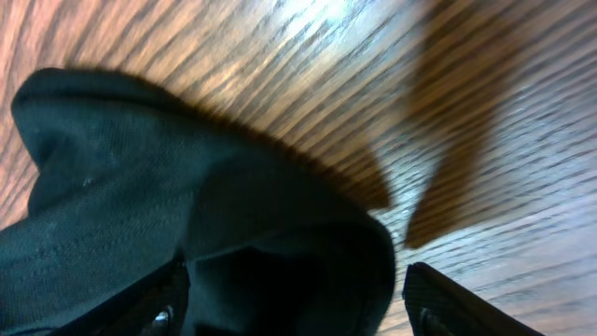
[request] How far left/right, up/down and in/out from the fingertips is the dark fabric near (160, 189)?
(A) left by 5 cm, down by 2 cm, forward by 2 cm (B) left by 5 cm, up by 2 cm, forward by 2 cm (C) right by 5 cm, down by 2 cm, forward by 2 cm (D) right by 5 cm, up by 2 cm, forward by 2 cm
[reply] B
